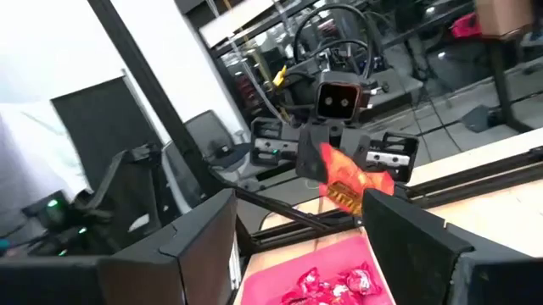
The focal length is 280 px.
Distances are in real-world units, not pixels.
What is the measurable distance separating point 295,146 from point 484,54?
362.7cm

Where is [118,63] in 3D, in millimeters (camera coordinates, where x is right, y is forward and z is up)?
(-1432, 2464, 807)

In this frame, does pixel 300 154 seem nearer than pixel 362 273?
Yes

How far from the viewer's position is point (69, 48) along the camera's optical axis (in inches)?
85.88

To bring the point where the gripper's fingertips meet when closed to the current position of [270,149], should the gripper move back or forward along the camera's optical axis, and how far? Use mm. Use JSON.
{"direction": "forward", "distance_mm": 206}

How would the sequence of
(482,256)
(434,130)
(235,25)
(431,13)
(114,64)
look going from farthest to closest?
(235,25), (431,13), (434,130), (114,64), (482,256)

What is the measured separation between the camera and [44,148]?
181.8 centimetres

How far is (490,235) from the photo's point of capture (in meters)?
0.468

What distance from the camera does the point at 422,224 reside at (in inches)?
2.88

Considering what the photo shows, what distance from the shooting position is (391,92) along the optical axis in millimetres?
976

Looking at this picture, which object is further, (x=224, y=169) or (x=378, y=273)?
(x=224, y=169)

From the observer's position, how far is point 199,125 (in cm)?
339.8

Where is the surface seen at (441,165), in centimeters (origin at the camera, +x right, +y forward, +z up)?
(42.0, 69.8, -3.4)

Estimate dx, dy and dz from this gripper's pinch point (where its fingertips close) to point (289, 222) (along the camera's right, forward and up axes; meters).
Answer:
(0.025, 0.653, -0.175)

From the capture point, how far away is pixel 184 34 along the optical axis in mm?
3475

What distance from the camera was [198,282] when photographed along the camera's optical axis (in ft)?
0.224

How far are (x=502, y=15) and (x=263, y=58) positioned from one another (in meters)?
2.444

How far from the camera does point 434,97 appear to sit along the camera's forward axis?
3.259m

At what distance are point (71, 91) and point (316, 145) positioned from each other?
2.506 metres

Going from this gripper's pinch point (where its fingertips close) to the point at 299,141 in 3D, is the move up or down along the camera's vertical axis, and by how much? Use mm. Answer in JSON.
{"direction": "up", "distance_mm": 30}

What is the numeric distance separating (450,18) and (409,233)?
3687 mm

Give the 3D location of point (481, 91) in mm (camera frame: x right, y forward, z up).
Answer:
(2203, 2935, 661)

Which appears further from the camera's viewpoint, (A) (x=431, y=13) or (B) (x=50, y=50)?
(A) (x=431, y=13)

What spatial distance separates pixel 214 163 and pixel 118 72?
4.687 feet

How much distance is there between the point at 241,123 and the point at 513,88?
3062 millimetres

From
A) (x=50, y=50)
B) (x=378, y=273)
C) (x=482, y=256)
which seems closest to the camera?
(x=482, y=256)

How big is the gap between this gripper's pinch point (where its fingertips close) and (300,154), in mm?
184
